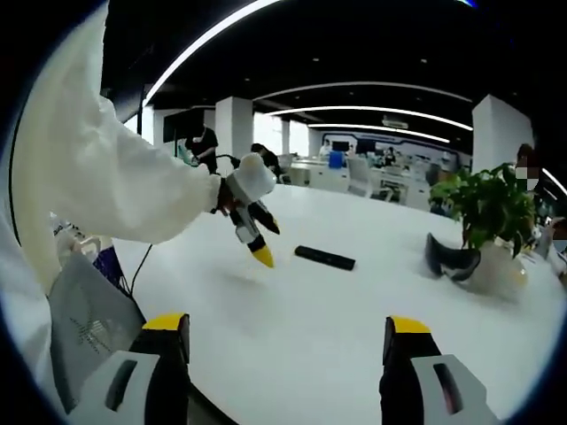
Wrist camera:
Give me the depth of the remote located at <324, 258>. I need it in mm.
~423 mm

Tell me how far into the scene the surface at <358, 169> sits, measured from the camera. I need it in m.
~1.992 m

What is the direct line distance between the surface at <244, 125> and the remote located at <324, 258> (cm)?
~423.3 cm

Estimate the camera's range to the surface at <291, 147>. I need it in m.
~4.741 m

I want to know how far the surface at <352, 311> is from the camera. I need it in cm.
~28.0 cm

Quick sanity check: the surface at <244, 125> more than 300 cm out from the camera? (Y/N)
Y

